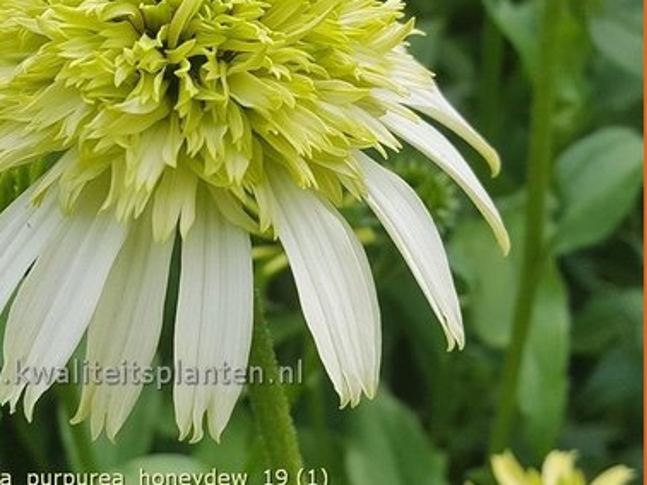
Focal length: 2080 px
the drooping white petal at x=211, y=321_width: 0.9 centimeters
distance the drooping white petal at x=211, y=321 to the hairy stem at x=283, y=449: 3.0 centimeters
sensor-to-hairy stem at x=283, y=449 distance: 26.6 centimeters
